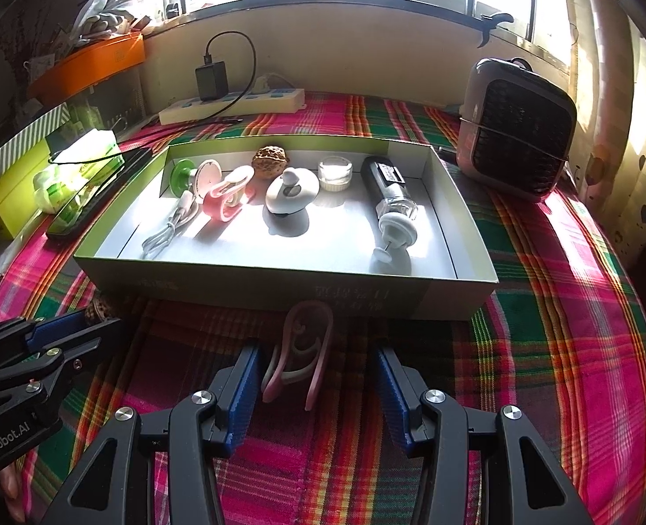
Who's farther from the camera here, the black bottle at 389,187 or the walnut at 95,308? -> the black bottle
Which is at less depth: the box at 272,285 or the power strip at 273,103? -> the box
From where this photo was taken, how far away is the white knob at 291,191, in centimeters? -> ~17.7 cm
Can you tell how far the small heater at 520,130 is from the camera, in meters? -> ~0.173 m
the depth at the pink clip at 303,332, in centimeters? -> ~12.2 cm
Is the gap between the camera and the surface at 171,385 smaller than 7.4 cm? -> no
